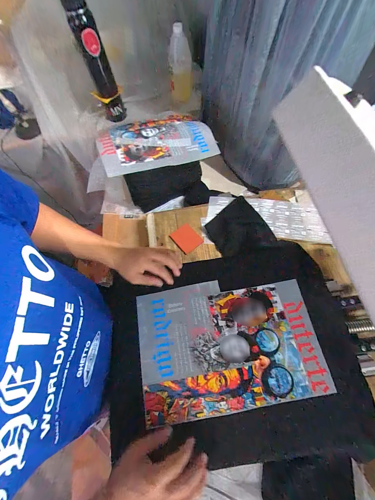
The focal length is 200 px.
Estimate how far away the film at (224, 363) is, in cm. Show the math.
Edge pixels: (140, 363), (316, 334)
Real span ≈ 39.2 cm
Span in pixels = √((316 - 140)² + (363 - 334)²) = 178 px
Distance = focal length × real span / span in pixels = 200 × 39.2 / 178 = 44.0 cm
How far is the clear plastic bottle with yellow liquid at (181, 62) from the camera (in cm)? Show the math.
Edge pixels: (176, 22), (184, 102)
Real span ≈ 31.8 cm
Span in pixels = √((184 - 176)² + (102 - 22)²) = 80 px
Distance = focal length × real span / span in pixels = 200 × 31.8 / 80 = 79.5 cm
